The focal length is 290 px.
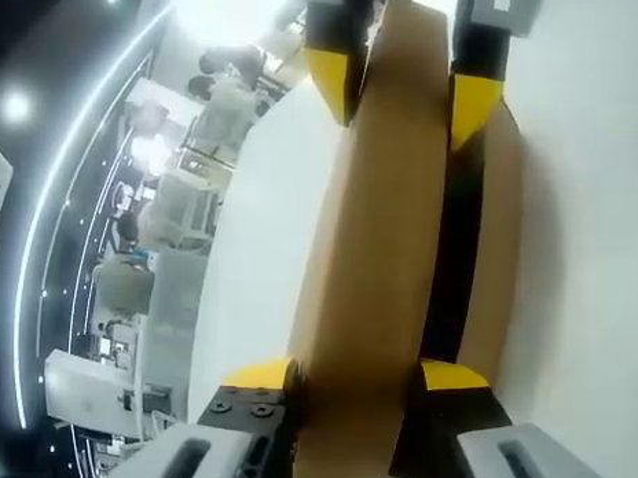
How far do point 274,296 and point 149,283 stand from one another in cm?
219.6

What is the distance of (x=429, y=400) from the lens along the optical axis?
7.3 cm

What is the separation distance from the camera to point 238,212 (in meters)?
0.765

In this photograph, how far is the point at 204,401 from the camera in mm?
625

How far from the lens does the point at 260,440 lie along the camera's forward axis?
6.0cm

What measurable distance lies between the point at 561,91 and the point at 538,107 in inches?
1.33

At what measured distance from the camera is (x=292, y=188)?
0.542 m

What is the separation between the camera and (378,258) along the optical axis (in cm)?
10.8

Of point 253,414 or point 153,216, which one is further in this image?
point 153,216

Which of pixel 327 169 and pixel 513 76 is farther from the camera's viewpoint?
pixel 327 169

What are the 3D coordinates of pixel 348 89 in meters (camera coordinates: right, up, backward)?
(0.012, 0.069, -0.122)

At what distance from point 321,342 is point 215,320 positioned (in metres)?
0.660

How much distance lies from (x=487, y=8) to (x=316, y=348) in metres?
0.141

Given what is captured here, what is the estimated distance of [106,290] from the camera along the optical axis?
191.2cm

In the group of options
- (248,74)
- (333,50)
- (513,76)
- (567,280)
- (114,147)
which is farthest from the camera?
(114,147)

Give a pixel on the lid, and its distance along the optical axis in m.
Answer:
(374,274), 0.107 m

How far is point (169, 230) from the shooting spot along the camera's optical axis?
2162mm

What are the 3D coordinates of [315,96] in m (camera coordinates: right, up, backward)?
(-0.014, 0.326, -0.614)
